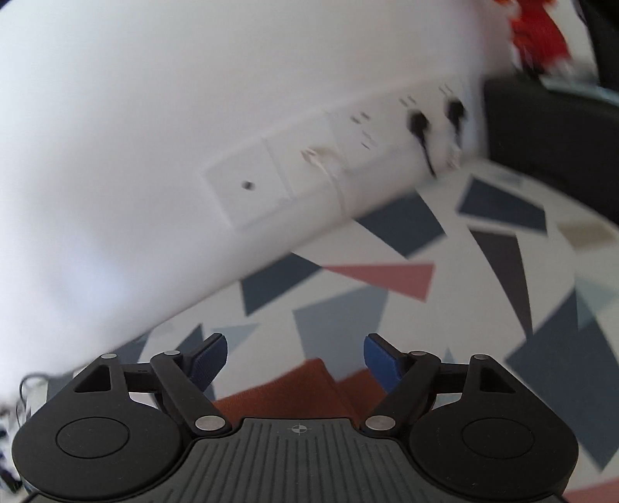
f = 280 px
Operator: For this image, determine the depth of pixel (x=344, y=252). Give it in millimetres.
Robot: About 350 mm.
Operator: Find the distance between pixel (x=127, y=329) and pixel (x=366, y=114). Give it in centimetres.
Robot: That's roughly 46.5 cm.
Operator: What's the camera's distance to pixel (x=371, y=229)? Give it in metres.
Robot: Looks like 0.364 m.
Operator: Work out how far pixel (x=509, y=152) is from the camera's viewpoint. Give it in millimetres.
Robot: Roughly 343 mm.
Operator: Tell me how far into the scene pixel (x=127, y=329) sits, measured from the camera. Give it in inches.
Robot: Approximately 15.5 in.
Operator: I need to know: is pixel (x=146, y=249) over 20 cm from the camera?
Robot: Yes.
